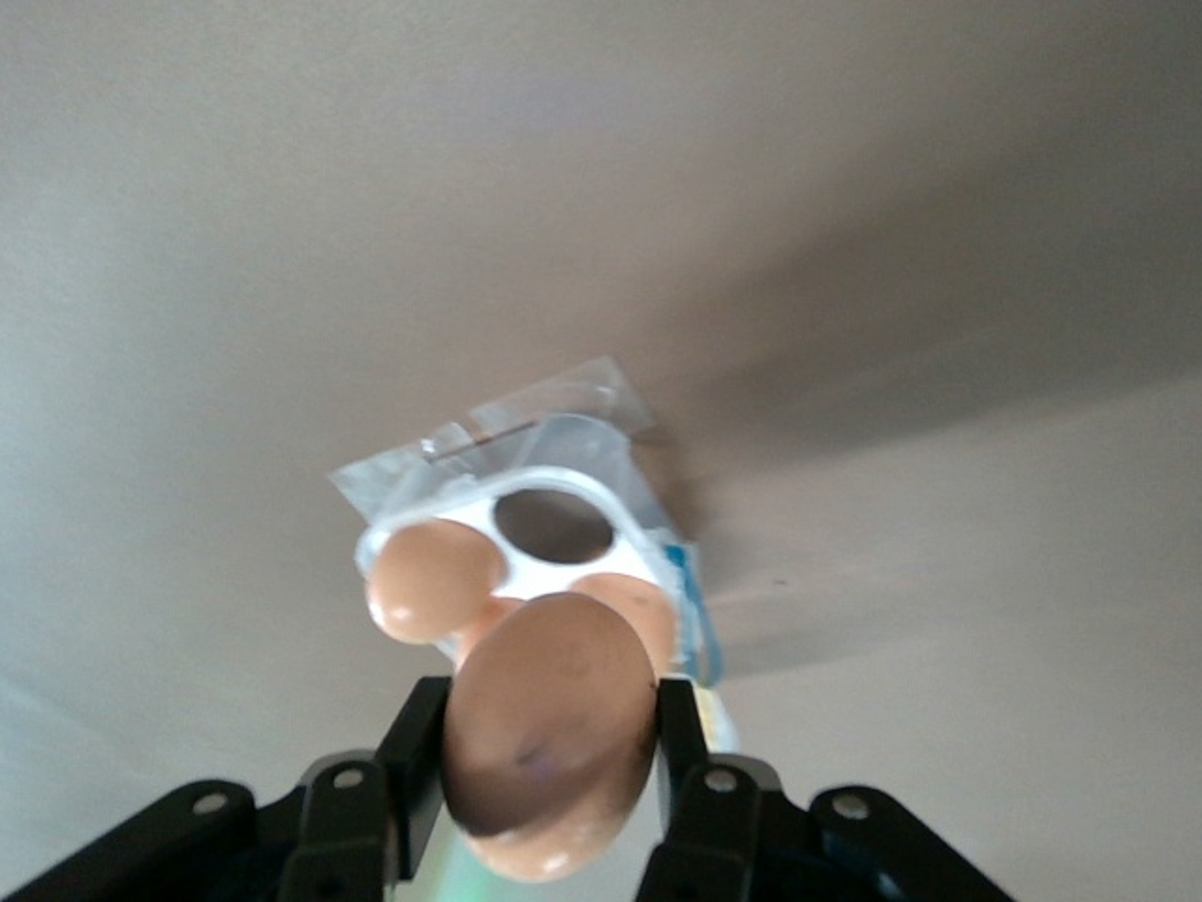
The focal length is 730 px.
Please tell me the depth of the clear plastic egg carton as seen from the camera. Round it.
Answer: ~22 cm
